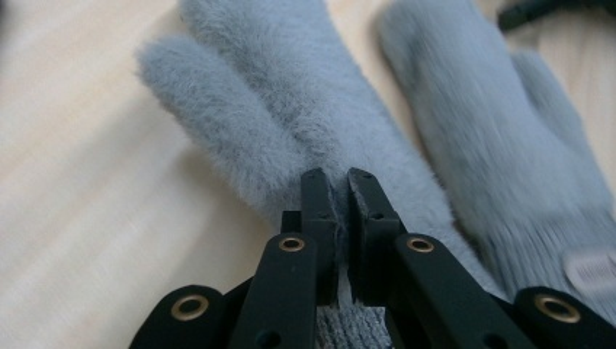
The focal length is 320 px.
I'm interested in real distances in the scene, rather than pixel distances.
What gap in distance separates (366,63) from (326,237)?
15.2 centimetres

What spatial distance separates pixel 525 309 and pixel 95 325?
133mm

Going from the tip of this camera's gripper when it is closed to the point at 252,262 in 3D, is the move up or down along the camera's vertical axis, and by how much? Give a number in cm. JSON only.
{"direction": "down", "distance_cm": 3.0}

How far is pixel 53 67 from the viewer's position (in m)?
0.147

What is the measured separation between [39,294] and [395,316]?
0.124m

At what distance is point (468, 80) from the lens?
164 millimetres

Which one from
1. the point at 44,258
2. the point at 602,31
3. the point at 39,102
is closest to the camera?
the point at 44,258

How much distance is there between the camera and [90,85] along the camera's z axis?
148 mm

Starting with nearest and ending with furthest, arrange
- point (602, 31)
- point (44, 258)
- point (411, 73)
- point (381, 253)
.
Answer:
point (381, 253) < point (44, 258) < point (411, 73) < point (602, 31)

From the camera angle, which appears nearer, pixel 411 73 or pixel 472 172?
pixel 472 172

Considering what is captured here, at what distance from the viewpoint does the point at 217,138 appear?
0.108m

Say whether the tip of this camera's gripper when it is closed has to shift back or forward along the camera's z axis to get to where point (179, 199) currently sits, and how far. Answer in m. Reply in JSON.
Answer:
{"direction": "forward", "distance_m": 0.024}

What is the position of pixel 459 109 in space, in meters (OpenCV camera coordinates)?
(0.078, -0.033, 0.161)

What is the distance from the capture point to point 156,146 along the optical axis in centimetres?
14.4

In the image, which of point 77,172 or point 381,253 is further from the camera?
point 77,172

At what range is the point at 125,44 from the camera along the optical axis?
6.35 inches

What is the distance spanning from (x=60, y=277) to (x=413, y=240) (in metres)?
0.126

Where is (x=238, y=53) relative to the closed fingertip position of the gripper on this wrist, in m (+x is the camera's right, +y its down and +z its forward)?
(-0.039, -0.059, 0.021)

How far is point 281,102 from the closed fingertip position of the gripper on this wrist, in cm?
4.1

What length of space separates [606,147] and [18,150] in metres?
0.342

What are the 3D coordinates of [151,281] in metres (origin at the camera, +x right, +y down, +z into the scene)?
(-0.061, 0.042, 0.123)

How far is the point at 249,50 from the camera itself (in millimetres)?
134

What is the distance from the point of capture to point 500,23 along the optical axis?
242 millimetres

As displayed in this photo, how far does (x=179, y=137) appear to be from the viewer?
0.148m

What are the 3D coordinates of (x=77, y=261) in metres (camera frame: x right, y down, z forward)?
(-0.088, 0.033, 0.119)
